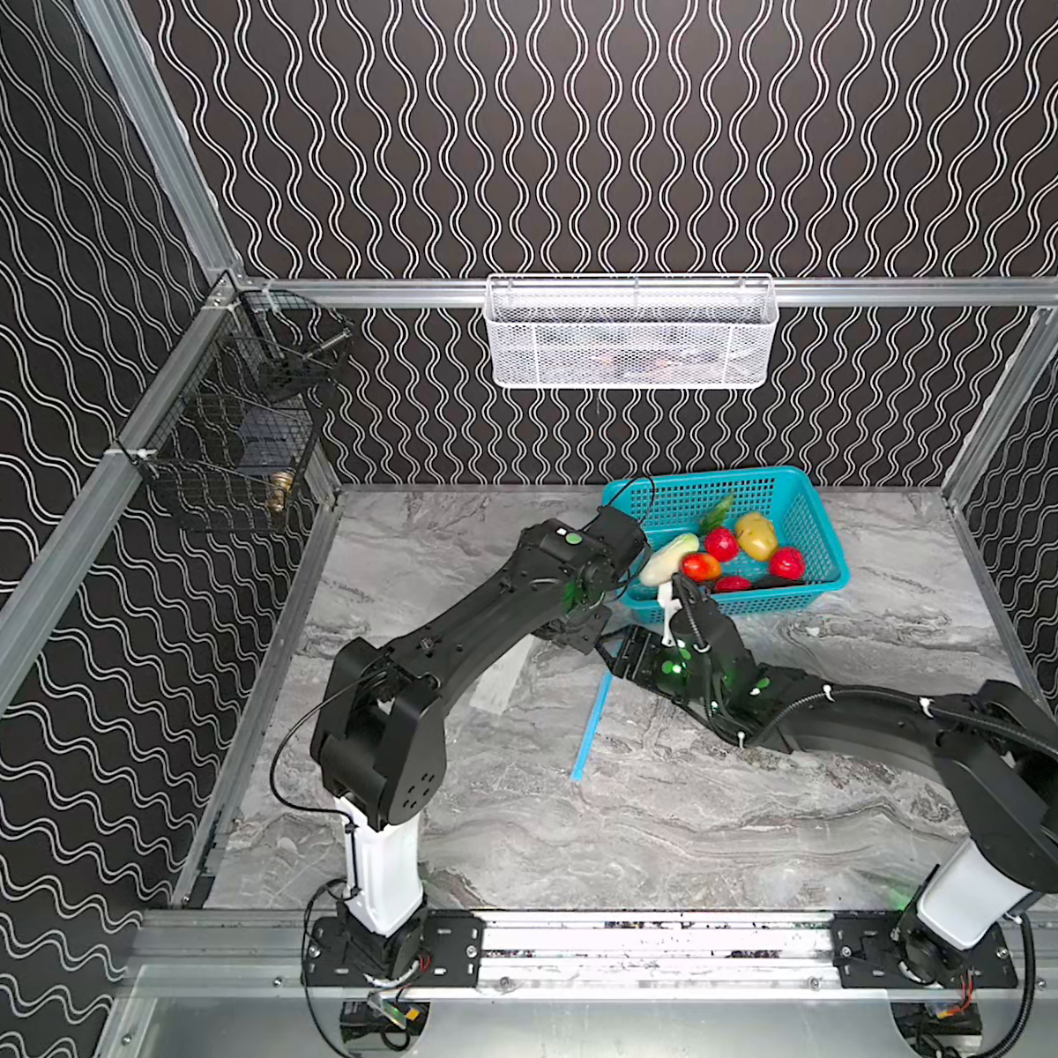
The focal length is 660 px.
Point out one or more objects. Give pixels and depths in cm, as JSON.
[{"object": "dark red apple toy", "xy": [722, 545], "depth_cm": 107.9}, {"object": "yellow potato toy", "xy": [755, 535], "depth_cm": 110.3}, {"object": "green leafy vegetable toy", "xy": [714, 519], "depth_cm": 111.6}]
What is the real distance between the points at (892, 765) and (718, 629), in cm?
20.1
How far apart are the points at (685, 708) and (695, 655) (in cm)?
9.8
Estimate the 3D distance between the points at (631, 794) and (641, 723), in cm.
10.2
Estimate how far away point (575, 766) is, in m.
0.89
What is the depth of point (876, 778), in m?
0.89
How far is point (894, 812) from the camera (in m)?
0.87
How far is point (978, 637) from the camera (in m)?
1.03
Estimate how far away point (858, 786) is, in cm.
88.7
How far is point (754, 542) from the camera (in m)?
1.10
